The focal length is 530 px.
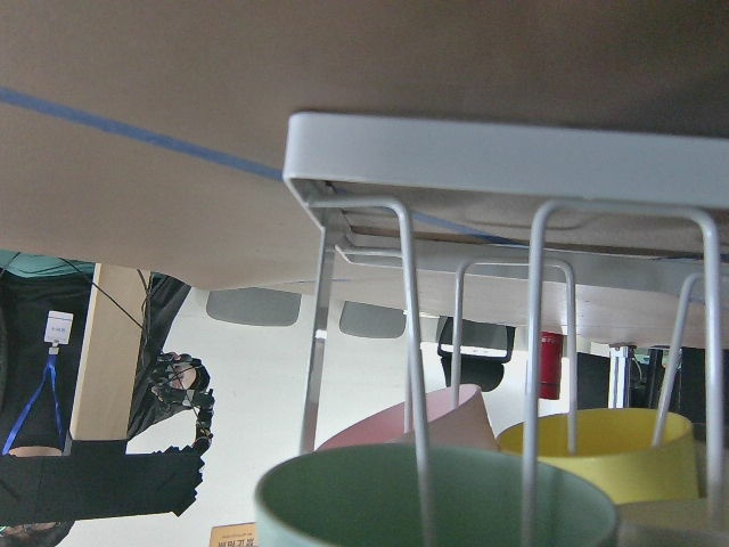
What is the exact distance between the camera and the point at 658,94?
3.67 inches

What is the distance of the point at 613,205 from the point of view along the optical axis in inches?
5.09

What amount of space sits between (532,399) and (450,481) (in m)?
0.047

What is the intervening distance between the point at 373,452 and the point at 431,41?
0.384ft

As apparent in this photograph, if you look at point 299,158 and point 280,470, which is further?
point 280,470

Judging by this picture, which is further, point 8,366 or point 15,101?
point 8,366

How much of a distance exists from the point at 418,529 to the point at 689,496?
108 mm

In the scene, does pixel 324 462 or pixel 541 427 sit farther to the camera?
pixel 541 427

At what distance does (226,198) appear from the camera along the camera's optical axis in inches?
7.94

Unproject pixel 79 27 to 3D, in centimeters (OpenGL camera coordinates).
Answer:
(-5.0, 4.3, -9.2)

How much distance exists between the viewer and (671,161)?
107 mm

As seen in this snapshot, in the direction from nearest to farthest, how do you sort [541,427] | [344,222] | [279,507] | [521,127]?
1. [521,127]
2. [279,507]
3. [344,222]
4. [541,427]

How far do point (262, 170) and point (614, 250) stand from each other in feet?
0.483

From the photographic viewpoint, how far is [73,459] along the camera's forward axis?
1.018m

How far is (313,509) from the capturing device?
0.149 meters

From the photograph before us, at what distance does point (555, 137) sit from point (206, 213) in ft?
0.533

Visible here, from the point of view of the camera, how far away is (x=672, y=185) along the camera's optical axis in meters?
0.107

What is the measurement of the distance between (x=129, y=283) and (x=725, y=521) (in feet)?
3.674

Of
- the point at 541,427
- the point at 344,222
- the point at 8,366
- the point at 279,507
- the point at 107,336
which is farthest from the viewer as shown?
the point at 8,366

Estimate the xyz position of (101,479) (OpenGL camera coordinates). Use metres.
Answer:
(-0.516, -0.397, -1.036)

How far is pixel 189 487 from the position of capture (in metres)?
1.114

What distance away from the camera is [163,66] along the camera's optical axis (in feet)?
0.338

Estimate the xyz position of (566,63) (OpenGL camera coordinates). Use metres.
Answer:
(0.033, 0.035, -0.087)
